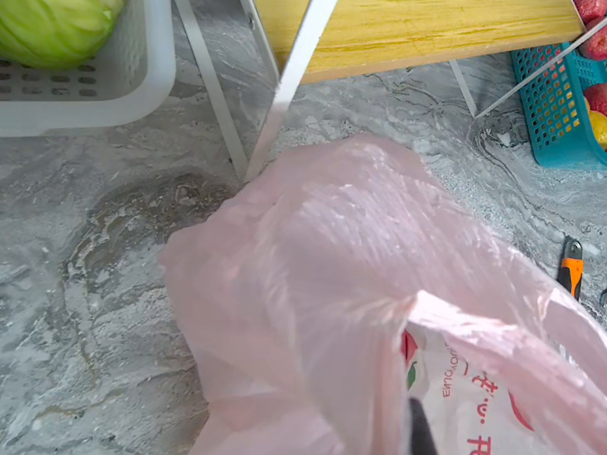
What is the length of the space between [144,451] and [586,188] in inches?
21.64

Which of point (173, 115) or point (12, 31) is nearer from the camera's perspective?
point (12, 31)

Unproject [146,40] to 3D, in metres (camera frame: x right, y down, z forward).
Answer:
(-0.088, -0.104, 0.262)

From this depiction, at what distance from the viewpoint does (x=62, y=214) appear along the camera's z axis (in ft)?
1.080

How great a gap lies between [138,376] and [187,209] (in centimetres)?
11.3

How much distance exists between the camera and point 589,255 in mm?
463

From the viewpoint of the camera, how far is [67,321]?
31.7cm

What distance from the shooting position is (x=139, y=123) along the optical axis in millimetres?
355

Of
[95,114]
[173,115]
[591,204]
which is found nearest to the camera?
[95,114]

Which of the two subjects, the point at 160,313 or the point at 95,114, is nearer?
the point at 95,114

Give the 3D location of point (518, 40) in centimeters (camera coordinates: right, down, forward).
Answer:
(16.4, -13.5, 27.5)

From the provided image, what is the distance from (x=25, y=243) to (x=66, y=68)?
113 mm

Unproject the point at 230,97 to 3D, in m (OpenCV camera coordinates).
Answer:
(-0.060, -0.110, 0.381)

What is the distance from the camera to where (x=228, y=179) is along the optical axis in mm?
364

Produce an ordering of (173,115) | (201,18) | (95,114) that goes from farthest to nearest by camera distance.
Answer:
(201,18)
(173,115)
(95,114)

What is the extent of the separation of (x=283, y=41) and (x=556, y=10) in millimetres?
250

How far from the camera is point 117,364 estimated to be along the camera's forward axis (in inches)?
12.53

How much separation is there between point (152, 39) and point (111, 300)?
0.552ft

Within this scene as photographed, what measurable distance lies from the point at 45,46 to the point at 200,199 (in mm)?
131

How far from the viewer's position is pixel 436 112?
44.2 centimetres

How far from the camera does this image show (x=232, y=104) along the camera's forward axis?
1.244 feet

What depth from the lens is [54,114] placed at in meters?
0.237

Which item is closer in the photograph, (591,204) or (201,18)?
(201,18)
